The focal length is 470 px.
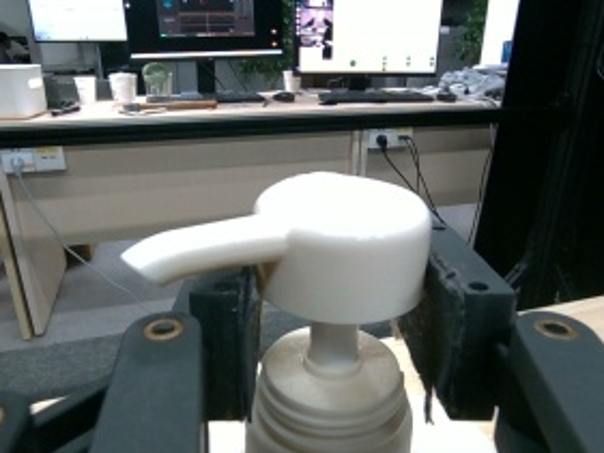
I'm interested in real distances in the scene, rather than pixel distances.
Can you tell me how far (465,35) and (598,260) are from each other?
387.4 centimetres

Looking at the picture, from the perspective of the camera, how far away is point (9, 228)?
4.776 feet

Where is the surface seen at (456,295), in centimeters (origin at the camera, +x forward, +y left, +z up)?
(7.7, -2.5, -1.1)

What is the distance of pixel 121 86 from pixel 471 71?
1.410 metres

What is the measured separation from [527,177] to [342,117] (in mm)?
663

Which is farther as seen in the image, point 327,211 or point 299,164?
point 299,164

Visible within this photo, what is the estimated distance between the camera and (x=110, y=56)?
3.669m

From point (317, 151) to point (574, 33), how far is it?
0.832m

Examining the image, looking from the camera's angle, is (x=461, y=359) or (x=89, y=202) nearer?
(x=461, y=359)

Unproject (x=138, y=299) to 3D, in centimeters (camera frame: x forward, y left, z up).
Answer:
(188.5, 66.5, -29.7)

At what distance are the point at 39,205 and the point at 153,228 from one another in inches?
14.30

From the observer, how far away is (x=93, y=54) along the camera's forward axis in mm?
3813

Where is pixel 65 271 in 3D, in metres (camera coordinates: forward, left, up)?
(2.047, 1.053, -0.201)

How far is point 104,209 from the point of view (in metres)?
1.537

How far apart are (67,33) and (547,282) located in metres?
3.667

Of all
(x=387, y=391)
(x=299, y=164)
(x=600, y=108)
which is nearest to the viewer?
(x=387, y=391)

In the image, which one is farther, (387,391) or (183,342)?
(387,391)

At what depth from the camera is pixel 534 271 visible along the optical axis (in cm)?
149.4

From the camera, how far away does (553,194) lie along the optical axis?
1.394 metres

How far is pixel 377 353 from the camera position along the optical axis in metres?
0.096

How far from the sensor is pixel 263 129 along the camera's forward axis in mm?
1080

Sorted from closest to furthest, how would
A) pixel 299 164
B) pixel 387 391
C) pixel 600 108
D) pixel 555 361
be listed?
1. pixel 555 361
2. pixel 387 391
3. pixel 600 108
4. pixel 299 164

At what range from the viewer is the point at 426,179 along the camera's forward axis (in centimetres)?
180.5
